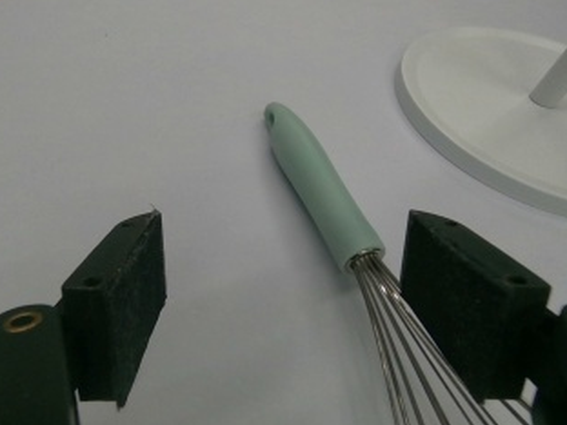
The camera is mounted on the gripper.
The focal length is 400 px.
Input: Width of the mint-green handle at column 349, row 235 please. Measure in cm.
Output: Around 2.1 centimetres
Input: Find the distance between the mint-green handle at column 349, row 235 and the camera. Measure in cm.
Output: Around 17.4 centimetres
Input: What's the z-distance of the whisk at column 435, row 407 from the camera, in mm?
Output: Around 153 millimetres
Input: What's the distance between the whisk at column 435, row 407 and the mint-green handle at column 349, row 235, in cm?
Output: Around 7.5 centimetres
